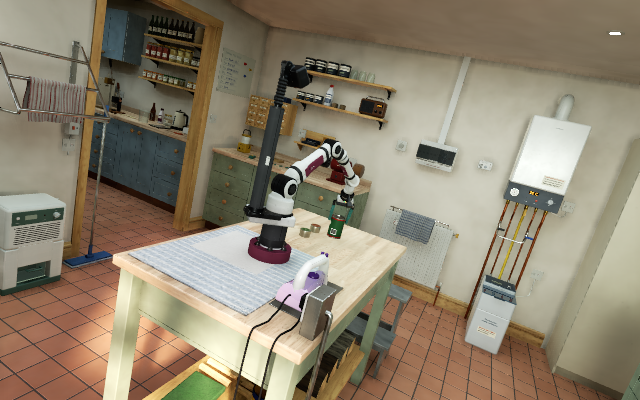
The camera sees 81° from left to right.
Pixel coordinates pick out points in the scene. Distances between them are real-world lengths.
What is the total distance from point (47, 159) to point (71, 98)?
53.8 cm

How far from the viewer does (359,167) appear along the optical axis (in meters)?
3.508

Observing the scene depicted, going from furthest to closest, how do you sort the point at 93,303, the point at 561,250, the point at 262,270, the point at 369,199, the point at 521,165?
the point at 369,199 > the point at 561,250 > the point at 521,165 > the point at 93,303 > the point at 262,270

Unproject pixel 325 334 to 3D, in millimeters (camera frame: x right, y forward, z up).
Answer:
(15, 1048, -377)

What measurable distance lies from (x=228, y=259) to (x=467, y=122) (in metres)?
2.790

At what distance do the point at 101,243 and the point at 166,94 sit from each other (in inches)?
95.10

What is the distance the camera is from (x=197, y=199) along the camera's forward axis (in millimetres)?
3978

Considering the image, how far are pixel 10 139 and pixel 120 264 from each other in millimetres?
1748

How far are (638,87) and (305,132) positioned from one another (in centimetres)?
286.9

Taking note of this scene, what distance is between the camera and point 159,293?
1.238 meters

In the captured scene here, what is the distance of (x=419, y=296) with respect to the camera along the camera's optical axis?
3.726 metres

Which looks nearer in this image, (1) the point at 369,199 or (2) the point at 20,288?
(2) the point at 20,288

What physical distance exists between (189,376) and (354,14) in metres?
2.692

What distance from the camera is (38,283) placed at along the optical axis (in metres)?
2.423

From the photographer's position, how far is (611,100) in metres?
2.951

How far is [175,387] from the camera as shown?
1.591m

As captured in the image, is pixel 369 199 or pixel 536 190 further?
pixel 369 199

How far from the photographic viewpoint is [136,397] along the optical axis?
179.2 cm

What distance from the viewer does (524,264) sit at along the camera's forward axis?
3.273 m

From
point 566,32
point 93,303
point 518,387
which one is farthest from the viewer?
point 518,387

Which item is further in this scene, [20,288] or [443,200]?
[443,200]

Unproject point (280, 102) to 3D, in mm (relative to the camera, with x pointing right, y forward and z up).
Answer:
(-137, 1296, 338)

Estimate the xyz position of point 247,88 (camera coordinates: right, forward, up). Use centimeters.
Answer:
(-80.1, 413.4, 123.2)
